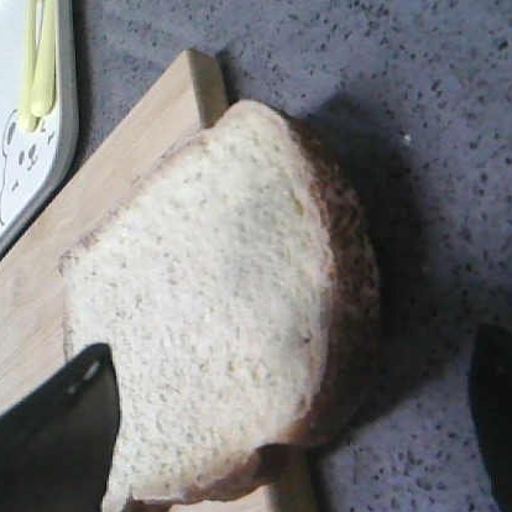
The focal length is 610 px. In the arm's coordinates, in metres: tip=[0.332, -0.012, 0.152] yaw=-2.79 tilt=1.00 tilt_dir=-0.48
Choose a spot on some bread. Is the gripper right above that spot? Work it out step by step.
Bread: at (225, 282)
Where the gripper would land: (454, 385)
Error right in the image ≈ -0.048 m
Error up in the image ≈ 0.028 m
Image right, in the arm's axes = (cos(yaw), sin(yaw)) = (cos(-2.79), sin(-2.79)) = (-0.939, -0.344)
Image up, in the arm's axes = (-sin(yaw), cos(yaw)) = (0.344, -0.939)
Move = error right · image right + error up · image up = -0.048 · (-0.939, -0.344) + 0.028 · (0.344, -0.939) = (0.055, -0.010) m
New position = tip + move = (0.332, -0.012) + (0.055, -0.010) = (0.387, -0.022) m
Distance to move = √(0.055² + (-0.010)²) = 0.056 m
Lined up (within 0.02 m)? 0.056 ≥ 0.02, so no
